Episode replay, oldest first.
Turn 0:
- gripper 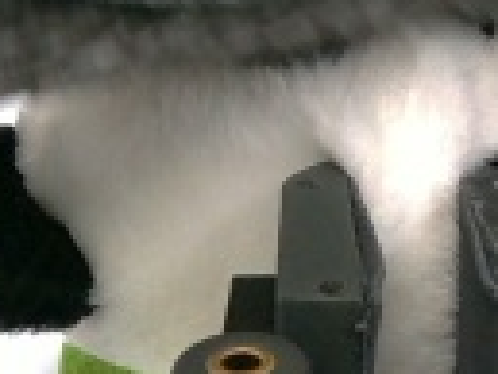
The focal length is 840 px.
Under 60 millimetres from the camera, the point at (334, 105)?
no
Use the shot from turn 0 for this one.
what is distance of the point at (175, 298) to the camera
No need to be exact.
about 122 millimetres
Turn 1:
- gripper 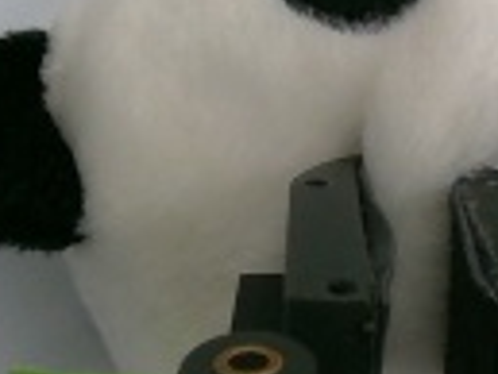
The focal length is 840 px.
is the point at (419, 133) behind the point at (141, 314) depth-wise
no
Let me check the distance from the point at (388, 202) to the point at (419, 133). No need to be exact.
about 9 millimetres
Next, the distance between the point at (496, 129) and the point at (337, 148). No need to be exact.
about 20 millimetres
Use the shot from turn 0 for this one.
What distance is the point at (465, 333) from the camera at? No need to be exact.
about 88 millimetres
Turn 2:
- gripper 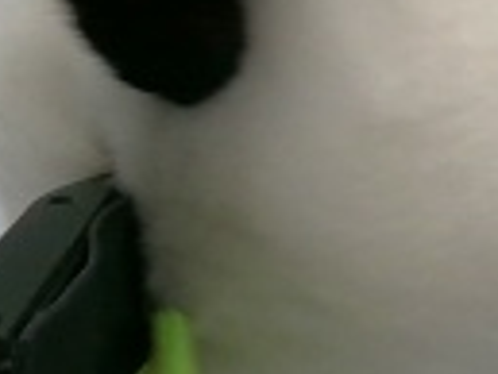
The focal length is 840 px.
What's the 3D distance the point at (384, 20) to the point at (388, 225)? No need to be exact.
about 25 millimetres
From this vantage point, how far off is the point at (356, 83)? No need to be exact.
about 99 millimetres
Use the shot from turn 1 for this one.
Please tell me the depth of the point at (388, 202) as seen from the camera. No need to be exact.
about 101 millimetres
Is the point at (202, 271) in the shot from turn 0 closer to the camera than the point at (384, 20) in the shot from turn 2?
no
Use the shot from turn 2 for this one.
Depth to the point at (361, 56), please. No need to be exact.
about 98 millimetres
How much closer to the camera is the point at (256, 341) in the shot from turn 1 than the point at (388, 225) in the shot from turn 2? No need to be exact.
27 millimetres
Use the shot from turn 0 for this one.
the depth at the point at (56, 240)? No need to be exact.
about 123 millimetres
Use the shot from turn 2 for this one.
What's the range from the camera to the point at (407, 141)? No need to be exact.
about 100 millimetres
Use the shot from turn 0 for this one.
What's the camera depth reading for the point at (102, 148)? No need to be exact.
about 115 millimetres
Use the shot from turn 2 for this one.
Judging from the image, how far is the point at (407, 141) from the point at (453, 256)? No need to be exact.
about 16 millimetres
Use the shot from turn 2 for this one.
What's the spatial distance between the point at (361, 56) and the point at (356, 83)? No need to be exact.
about 3 millimetres
